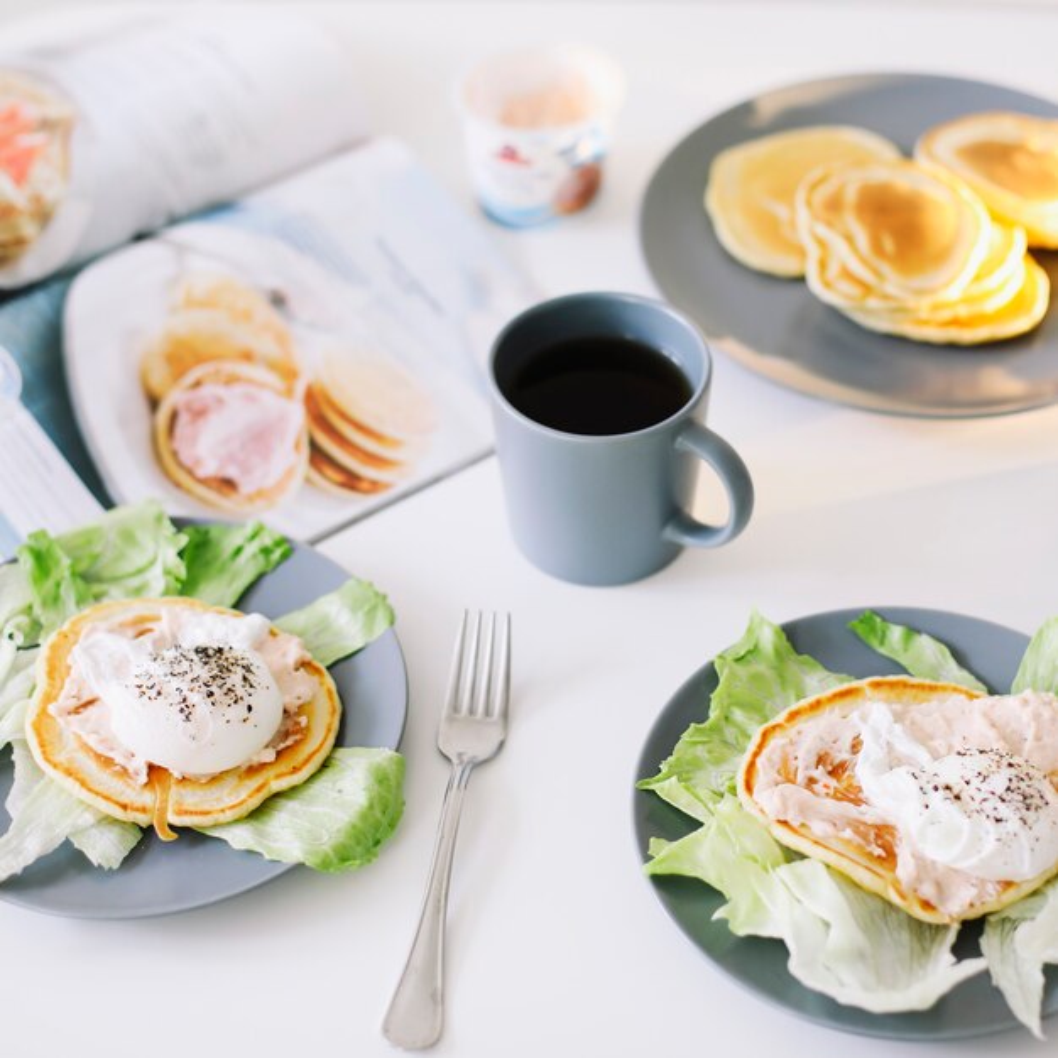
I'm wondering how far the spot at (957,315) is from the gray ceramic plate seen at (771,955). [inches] 13.0
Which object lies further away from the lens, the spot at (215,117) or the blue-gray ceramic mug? spot at (215,117)
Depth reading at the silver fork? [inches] 31.3
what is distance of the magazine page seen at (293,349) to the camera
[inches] 38.1
